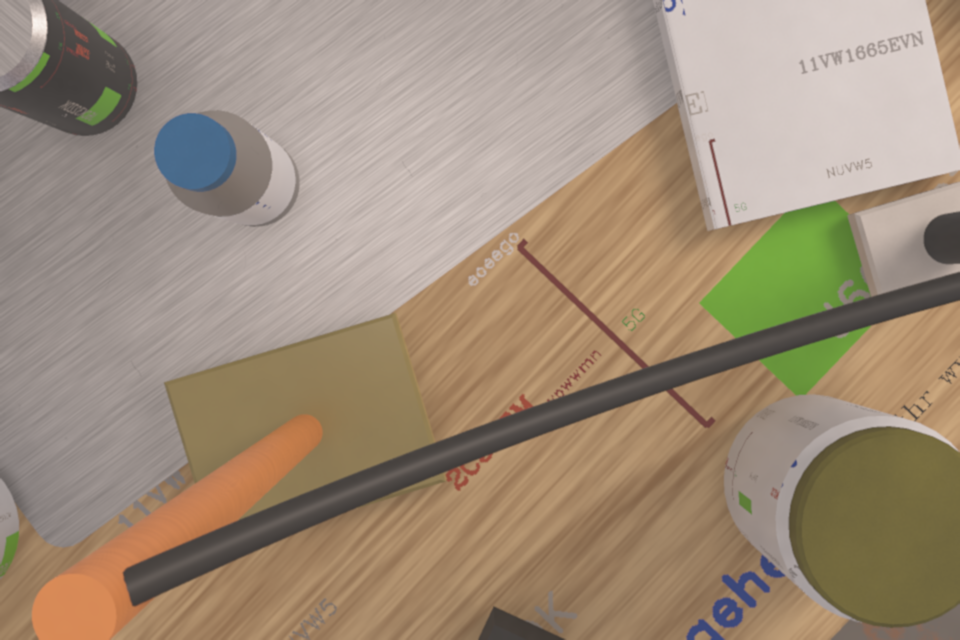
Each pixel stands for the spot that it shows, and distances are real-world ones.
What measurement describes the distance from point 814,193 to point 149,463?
14.17 inches

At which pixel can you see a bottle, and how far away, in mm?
(226, 168), 470 mm

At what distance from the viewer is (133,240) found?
603 mm

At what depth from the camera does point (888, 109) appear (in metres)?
0.584

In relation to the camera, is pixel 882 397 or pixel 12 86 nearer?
pixel 12 86

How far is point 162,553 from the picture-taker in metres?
0.278

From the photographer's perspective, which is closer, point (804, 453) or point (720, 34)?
point (804, 453)

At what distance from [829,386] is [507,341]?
0.166 meters

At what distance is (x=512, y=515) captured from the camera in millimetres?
608

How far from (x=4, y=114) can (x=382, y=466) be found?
1.247 ft

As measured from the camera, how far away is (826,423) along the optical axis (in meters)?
0.507

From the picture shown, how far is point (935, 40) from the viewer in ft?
1.977

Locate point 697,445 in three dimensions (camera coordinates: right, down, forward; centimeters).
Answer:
(11.1, 6.4, 60.7)

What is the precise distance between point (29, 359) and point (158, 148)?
191 mm

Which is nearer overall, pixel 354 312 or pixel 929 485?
pixel 929 485

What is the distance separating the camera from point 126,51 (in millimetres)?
595

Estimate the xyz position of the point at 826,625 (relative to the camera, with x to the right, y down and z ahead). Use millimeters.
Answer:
(177, 156, 609)

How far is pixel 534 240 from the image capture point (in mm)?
605
